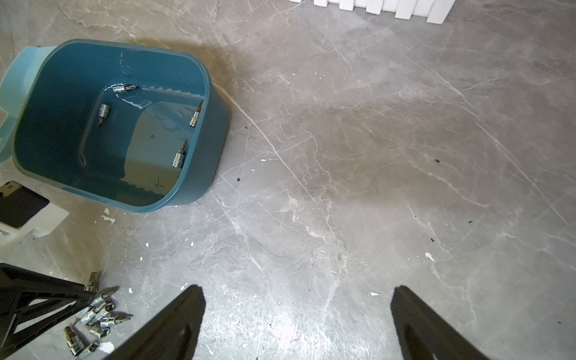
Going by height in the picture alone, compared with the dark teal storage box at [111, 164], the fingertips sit lower.
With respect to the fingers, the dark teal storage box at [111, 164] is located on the left.
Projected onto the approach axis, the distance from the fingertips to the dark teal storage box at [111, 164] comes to 20.6 centimeters.
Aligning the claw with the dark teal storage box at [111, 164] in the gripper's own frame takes 26.6 centimeters left and 2.3 centimeters down.
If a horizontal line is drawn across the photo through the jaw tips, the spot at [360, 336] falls below it.
